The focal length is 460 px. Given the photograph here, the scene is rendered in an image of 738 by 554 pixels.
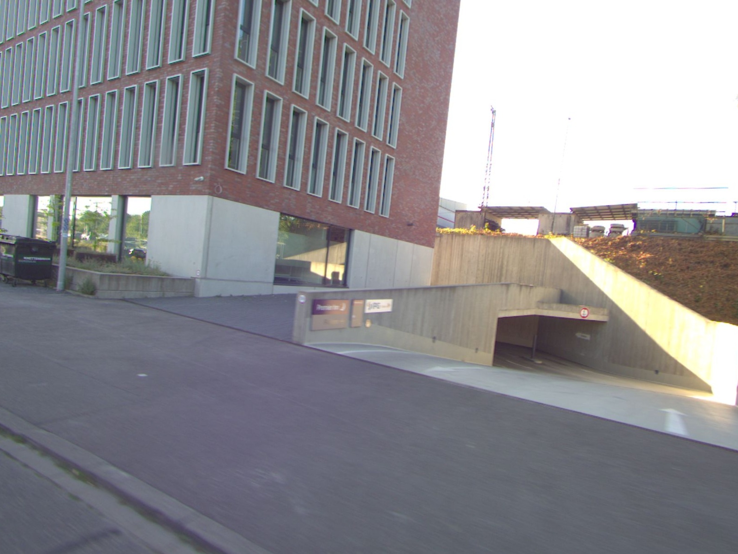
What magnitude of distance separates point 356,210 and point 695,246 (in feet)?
79.5

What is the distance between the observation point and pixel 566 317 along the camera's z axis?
81.9 feet

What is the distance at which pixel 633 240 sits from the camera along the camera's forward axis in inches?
1288

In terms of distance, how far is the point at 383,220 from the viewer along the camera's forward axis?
75.8ft

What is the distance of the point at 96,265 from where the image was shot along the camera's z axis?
539 inches

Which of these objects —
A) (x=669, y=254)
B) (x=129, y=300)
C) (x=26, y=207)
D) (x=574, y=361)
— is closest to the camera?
(x=129, y=300)

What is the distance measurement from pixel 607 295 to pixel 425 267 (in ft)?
33.8

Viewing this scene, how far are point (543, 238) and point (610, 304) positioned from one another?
1020cm

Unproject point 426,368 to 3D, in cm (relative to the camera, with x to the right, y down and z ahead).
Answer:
(100, 155, 799)

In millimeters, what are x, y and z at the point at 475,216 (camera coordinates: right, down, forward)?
(10278, -5597, 44334)

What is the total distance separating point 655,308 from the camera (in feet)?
73.9

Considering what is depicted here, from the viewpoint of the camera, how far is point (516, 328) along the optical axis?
32954 mm

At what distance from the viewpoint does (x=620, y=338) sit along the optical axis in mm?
24516

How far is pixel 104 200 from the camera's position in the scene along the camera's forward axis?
15128 mm

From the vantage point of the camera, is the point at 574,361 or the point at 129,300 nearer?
the point at 129,300

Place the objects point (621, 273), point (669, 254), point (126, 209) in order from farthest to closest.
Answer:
point (669, 254) > point (621, 273) > point (126, 209)

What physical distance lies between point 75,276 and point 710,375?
24.1 meters

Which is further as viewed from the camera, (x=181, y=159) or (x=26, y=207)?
(x=26, y=207)

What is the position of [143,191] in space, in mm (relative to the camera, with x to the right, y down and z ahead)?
(-8149, -2955, 16390)

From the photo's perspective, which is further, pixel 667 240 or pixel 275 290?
pixel 667 240

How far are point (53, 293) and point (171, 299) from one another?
288 centimetres

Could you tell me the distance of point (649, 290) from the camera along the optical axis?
23.0 meters

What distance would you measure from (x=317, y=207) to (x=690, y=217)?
31.3 m
